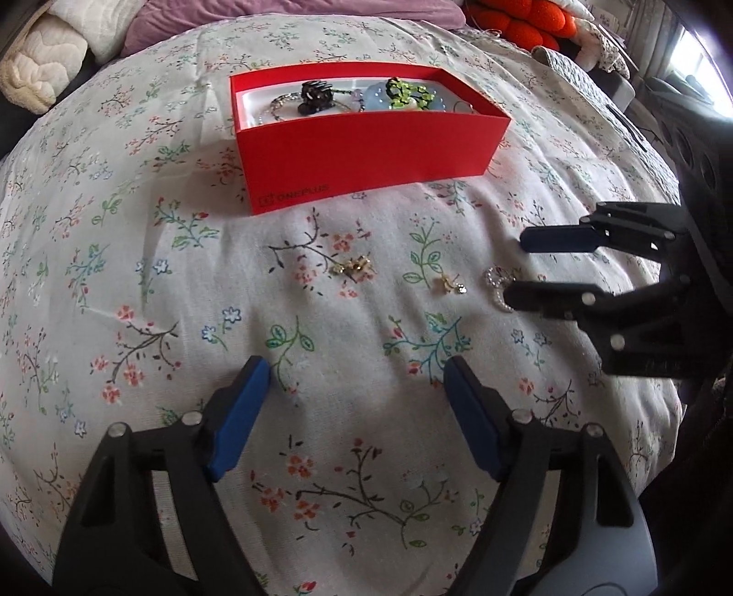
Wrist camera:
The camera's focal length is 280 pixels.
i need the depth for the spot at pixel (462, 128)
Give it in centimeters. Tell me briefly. Approximately 14.7 centimeters.
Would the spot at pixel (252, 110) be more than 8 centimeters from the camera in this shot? yes
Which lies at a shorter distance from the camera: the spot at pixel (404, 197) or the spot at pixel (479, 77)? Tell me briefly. The spot at pixel (404, 197), I think.
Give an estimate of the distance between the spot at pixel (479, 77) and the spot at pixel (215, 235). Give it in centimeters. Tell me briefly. Just about 42.1 centimeters.
